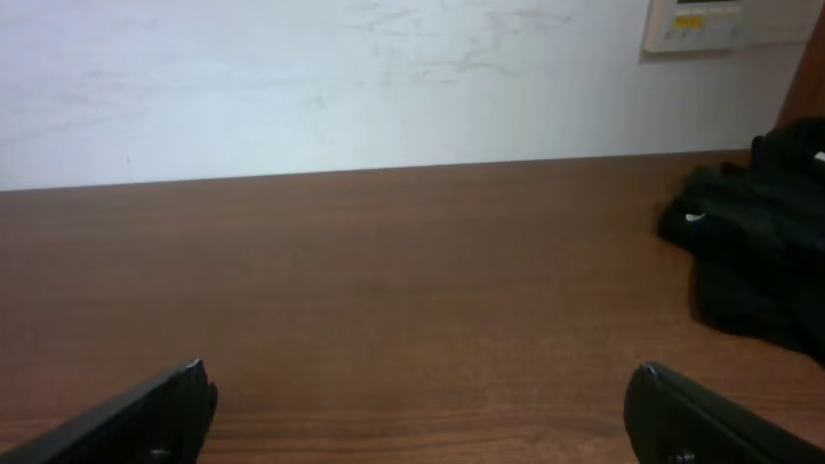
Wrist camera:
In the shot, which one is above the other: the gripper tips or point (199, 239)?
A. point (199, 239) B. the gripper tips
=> A
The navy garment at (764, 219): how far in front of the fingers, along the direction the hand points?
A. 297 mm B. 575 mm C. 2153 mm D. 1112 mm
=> A
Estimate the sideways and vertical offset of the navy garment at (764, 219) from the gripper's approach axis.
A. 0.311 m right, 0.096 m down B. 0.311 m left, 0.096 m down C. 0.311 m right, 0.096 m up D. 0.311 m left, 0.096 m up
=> A
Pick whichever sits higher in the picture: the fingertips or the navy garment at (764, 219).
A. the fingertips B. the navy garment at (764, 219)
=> B
